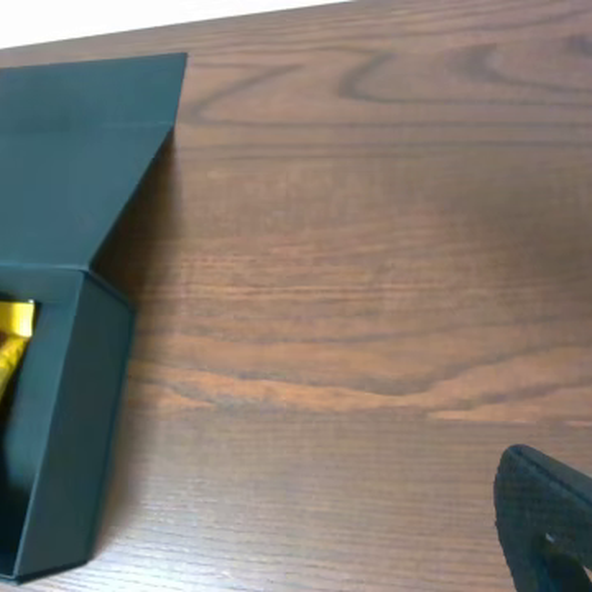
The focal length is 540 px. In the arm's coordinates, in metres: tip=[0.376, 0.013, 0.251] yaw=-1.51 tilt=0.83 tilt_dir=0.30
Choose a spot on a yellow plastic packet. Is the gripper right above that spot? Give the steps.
Yellow plastic packet: at (5, 334)
Spot straight below the gripper: (333, 499)
Gap right in the picture ≈ -0.236 m
Gap up in the picture ≈ 0.114 m
Picture right, in the arm's axes = (cos(yaw), sin(yaw)) = (cos(-1.51), sin(-1.51)) = (0.061, -0.998)
Picture up, in the arm's axes = (-sin(yaw), cos(yaw)) = (0.998, 0.061)
Move = gap right × picture right + gap up × picture up = -0.236 × (0.061, -0.998) + 0.114 × (0.998, 0.061) = (0.099, 0.242) m
Target = tip + move = (0.376, 0.013) + (0.099, 0.242) = (0.475, 0.255) m
Length of the move = √(0.099² + 0.242²) = 0.261 m
Lined up (within 0.02 m)? 0.261 ≥ 0.02, so no
